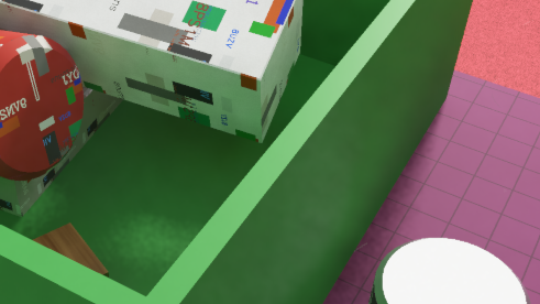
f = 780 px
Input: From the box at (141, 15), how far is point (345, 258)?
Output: 18.8 cm.
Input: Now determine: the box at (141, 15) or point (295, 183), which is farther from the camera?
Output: The box at (141, 15).
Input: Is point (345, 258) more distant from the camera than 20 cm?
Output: Yes.
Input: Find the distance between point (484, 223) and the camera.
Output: 52.0 cm.
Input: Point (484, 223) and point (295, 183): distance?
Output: 24.5 cm.
